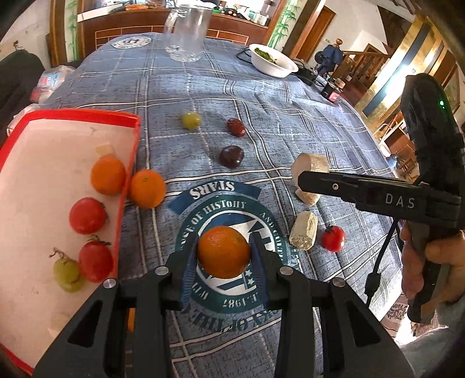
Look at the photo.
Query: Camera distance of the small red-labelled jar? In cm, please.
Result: That's 45.1 cm.
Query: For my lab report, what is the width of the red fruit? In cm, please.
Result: I'd say 2.5 cm.
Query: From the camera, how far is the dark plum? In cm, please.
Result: I'd estimate 19.8 cm.
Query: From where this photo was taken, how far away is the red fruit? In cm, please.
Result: The depth is 23.3 cm.
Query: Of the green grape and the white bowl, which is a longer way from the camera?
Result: The white bowl is deeper.
